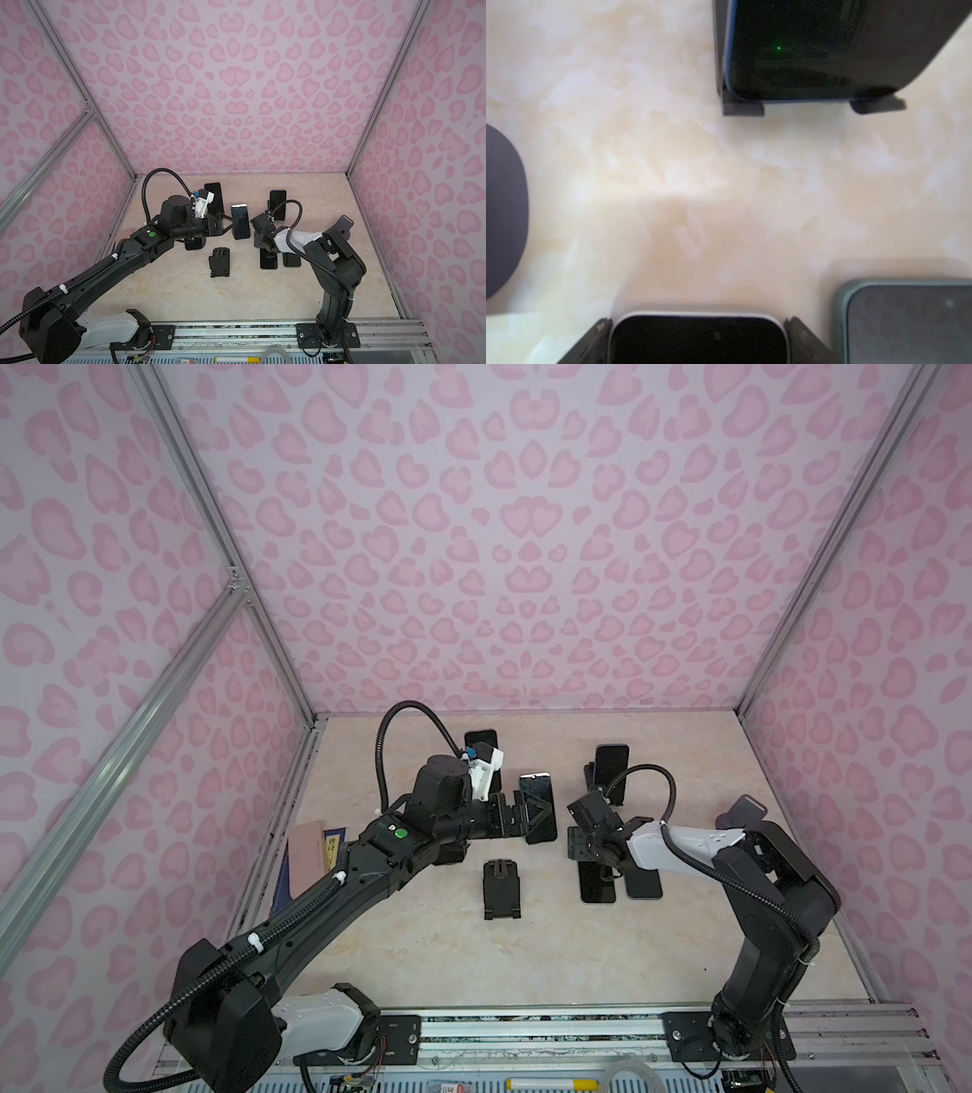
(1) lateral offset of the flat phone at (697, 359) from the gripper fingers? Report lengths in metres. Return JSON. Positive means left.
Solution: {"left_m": -0.001}
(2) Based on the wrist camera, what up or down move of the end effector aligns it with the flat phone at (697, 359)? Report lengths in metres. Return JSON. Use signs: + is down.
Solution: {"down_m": 0.007}
